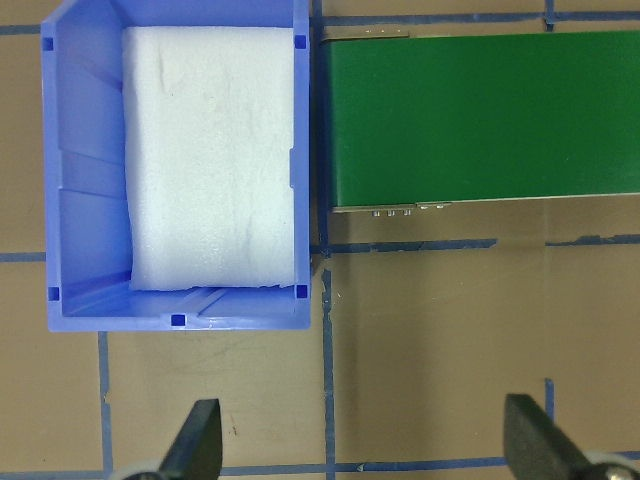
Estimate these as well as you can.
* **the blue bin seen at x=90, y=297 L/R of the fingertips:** Left.
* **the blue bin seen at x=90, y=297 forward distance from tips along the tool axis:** 9.1 inches.
